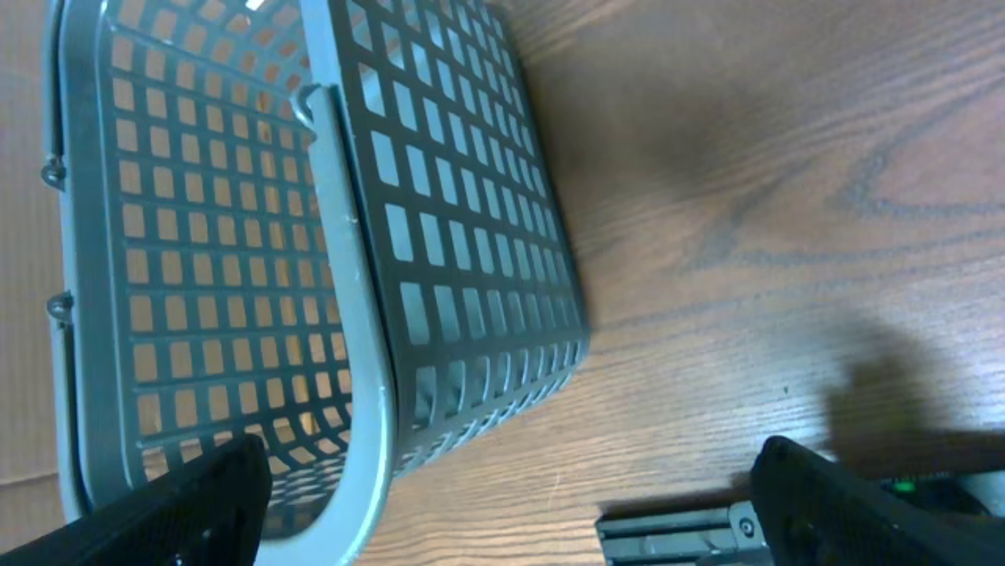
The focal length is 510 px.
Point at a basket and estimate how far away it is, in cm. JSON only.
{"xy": [322, 299], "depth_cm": 42.2}
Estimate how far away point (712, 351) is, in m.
0.366
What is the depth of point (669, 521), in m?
0.364
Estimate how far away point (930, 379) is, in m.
0.299
